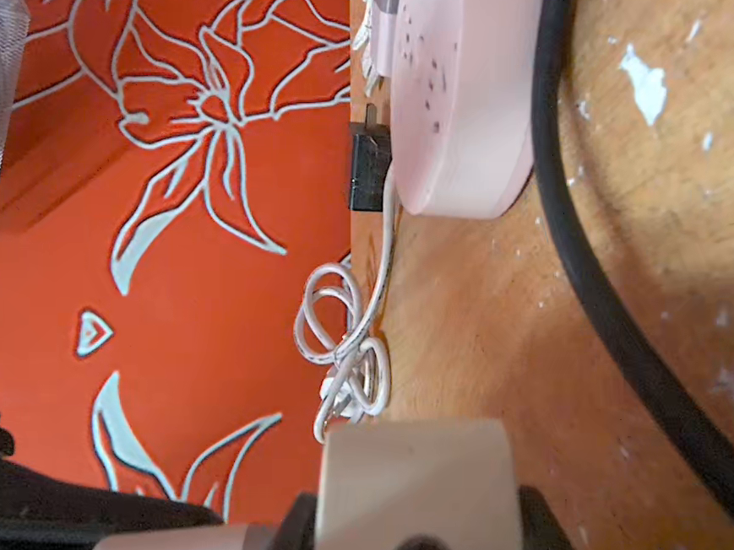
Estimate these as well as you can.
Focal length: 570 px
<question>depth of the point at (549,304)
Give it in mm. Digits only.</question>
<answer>157</answer>
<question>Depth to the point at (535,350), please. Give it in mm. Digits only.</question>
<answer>165</answer>
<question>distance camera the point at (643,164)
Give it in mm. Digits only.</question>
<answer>113</answer>
